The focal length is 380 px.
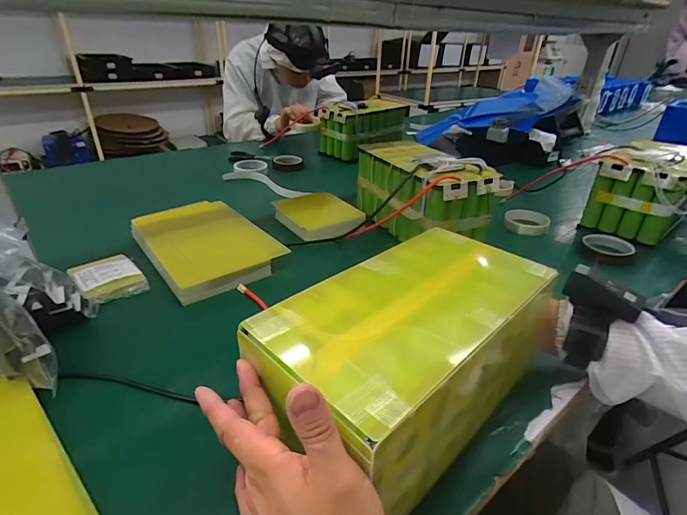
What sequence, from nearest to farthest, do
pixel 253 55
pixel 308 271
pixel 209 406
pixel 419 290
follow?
pixel 209 406 < pixel 419 290 < pixel 308 271 < pixel 253 55

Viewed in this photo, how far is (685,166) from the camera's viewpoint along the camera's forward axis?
674mm

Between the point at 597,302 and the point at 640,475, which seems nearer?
the point at 597,302

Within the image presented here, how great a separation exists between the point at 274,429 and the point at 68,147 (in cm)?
277.9

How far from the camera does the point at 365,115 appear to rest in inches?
42.64

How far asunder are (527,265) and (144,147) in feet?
8.534

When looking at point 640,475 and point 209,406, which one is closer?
point 209,406

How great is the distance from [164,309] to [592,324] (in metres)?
0.528

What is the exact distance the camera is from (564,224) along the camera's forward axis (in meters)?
0.814

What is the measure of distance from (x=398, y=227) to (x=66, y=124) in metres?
2.445

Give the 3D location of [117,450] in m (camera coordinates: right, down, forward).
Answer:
(-0.211, 0.181, 0.360)

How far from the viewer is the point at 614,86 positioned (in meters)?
2.041

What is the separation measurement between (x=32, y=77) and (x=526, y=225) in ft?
8.573

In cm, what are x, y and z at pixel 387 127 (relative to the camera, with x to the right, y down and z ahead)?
(13.2, -39.4, 116.1)

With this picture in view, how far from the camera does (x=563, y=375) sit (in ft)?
1.470

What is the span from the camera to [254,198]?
930 millimetres

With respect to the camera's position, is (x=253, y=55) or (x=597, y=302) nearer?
(x=597, y=302)

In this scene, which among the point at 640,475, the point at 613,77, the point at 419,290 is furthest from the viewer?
the point at 613,77

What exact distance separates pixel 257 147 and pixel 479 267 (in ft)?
3.148

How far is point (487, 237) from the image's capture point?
75.7 cm

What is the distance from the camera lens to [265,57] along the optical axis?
46.65 inches

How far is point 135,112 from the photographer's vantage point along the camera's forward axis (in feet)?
7.891

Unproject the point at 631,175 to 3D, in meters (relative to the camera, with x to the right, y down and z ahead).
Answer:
(0.526, -0.149, 0.701)
